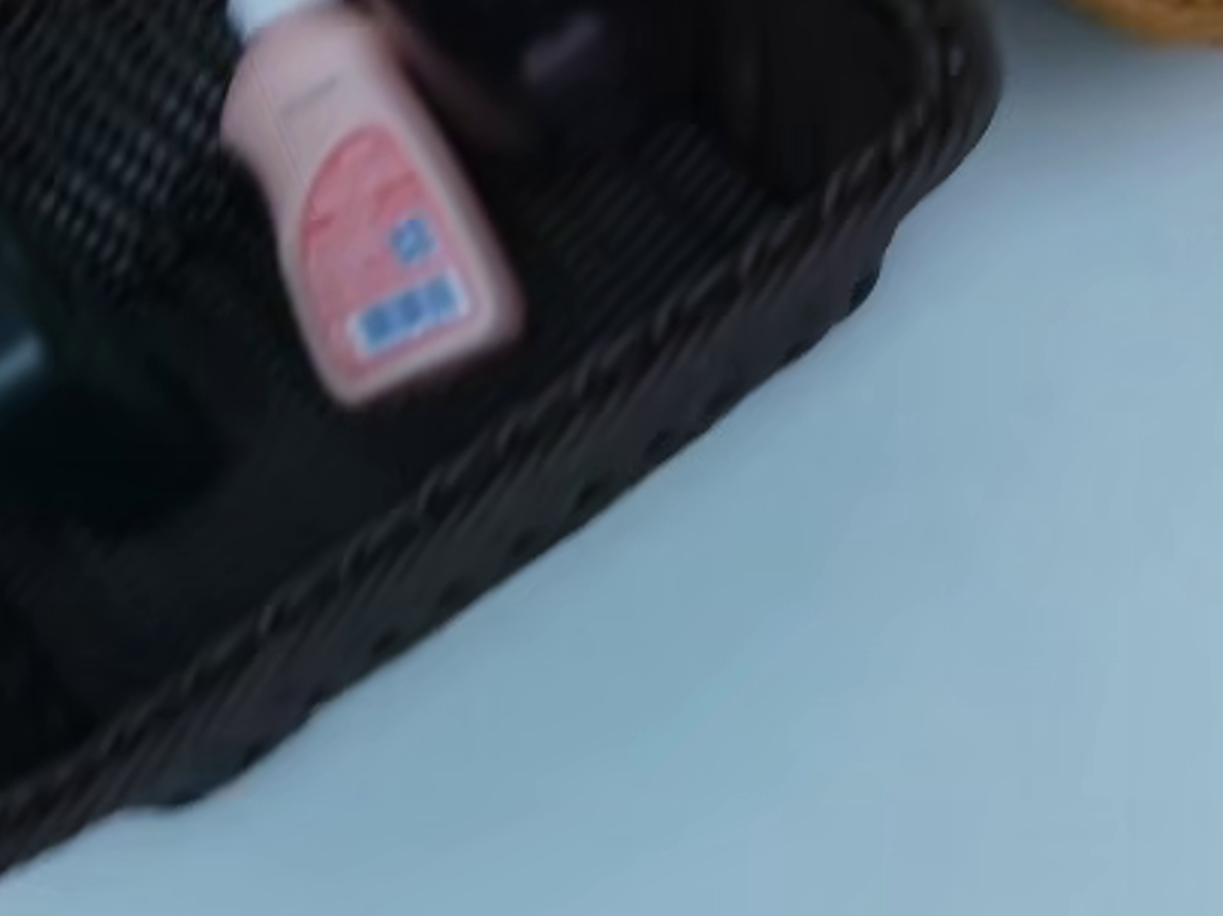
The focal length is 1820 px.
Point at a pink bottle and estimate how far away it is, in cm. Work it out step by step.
Position in the image: (365, 212)
Edge pixels: (263, 200), (435, 118)
Size in pixels = √((435 − 263)² + (200 − 118)²) = 191 px
Actual size ≈ 4.7 cm
Distance = focal length × actual size ÷ size in pixels = 1820 × 4.7 ÷ 191 = 44.8 cm
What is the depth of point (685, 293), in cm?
36.2
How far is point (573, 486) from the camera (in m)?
0.423
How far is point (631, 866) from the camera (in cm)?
44.1
